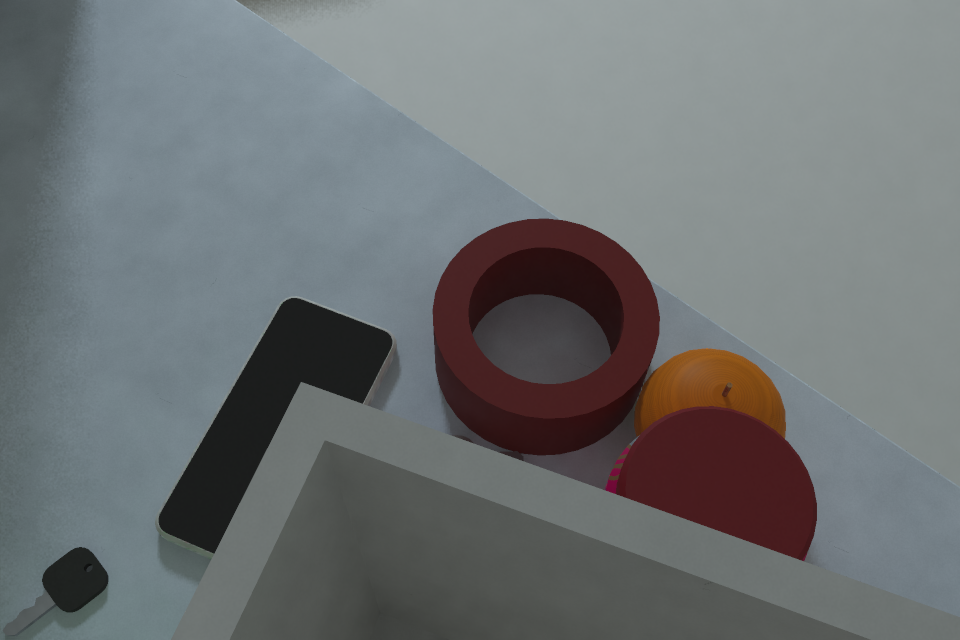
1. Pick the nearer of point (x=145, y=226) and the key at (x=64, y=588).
The key at (x=64, y=588)
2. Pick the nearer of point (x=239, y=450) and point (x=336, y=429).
Point (x=336, y=429)
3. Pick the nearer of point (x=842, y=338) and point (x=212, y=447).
Point (x=212, y=447)
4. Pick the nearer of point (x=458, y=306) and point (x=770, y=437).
Point (x=770, y=437)
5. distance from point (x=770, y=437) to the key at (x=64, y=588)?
Around 32.7 cm
